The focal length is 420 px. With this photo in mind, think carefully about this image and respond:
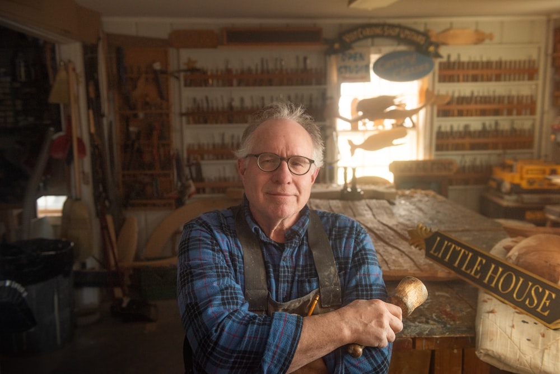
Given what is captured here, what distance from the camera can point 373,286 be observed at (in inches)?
56.6

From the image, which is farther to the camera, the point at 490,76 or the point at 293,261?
the point at 490,76

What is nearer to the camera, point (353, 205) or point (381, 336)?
point (381, 336)

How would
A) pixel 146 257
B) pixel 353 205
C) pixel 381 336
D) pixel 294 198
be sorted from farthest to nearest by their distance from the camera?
pixel 146 257, pixel 353 205, pixel 294 198, pixel 381 336

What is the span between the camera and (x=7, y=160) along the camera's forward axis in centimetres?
430

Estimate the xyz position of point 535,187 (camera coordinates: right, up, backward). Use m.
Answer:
(3.01, -0.01, -4.98)

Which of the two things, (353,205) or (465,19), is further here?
(465,19)

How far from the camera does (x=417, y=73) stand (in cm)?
540

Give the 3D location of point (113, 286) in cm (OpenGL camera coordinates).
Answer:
(-181, -108, -459)

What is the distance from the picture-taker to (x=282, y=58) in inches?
222

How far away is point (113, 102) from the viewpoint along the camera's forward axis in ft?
17.8

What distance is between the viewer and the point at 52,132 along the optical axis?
4.44 m

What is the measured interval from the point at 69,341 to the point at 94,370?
2.00ft

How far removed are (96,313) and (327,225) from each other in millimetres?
3791

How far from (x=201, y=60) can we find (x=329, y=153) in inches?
83.7

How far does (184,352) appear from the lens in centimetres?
147

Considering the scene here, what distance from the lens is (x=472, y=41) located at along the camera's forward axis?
18.3ft

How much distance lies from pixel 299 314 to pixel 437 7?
4882mm

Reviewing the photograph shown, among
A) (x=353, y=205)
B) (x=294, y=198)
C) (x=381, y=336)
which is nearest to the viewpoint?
(x=381, y=336)

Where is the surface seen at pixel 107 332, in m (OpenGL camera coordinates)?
(-1.72, -1.45, -4.21)

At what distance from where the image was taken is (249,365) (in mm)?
1204

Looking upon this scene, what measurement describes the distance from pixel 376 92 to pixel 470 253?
467cm

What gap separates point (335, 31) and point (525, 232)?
4484 mm
